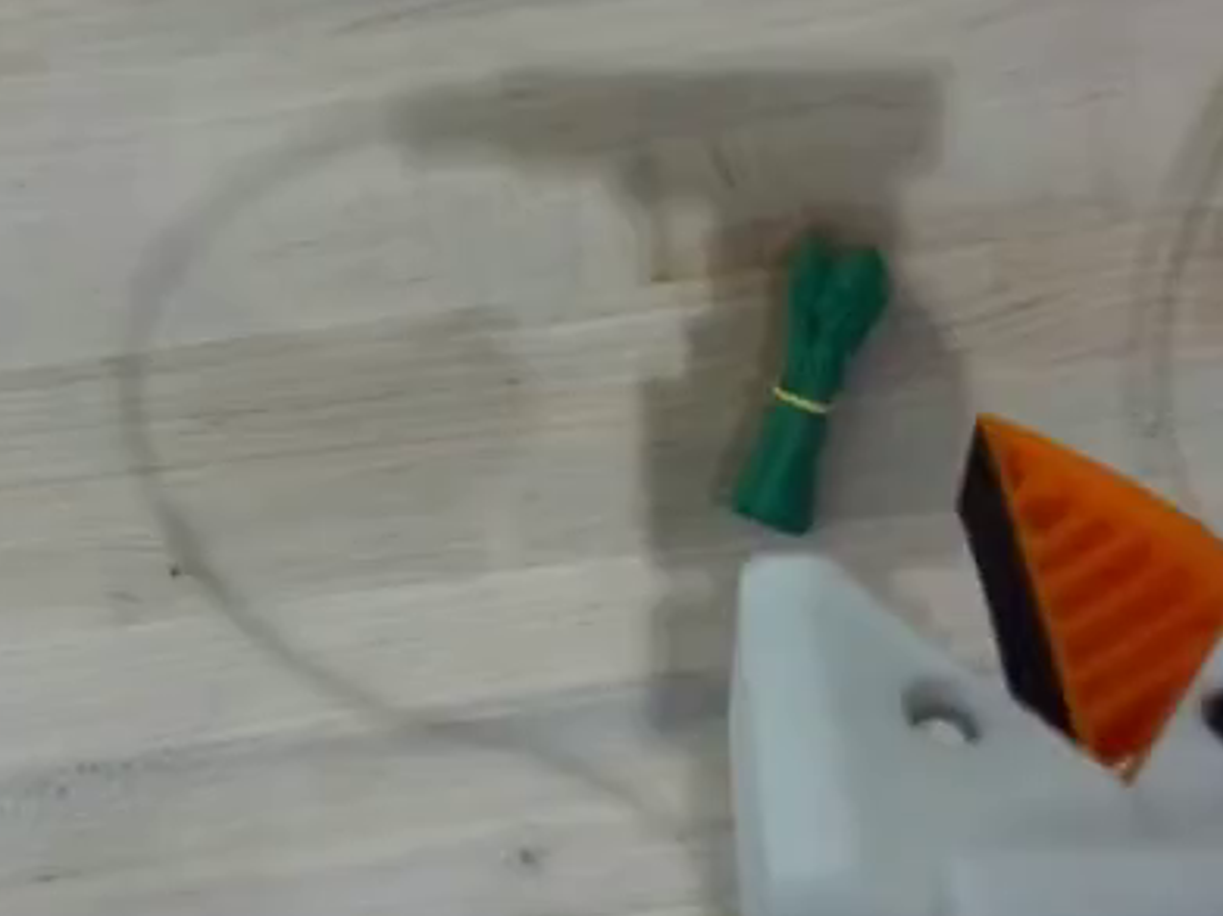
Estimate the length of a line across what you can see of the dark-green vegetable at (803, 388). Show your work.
Real span ≈ 9.9 cm
Endpoints: (762, 523), (848, 245)
Span in pixels = √((848 − 762)² + (523 − 245)²) = 291 px
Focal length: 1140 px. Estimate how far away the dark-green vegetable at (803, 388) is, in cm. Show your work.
Depth = focal length × real span / span in pixels = 1140 × 9.9 / 291 = 38.8 cm
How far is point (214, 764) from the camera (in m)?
0.399
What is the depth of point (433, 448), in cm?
39.4
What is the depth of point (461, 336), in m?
0.391
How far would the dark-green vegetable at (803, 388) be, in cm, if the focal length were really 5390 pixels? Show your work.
Depth = focal length × real span / span in pixels = 5390 × 9.9 / 291 = 183.4 cm
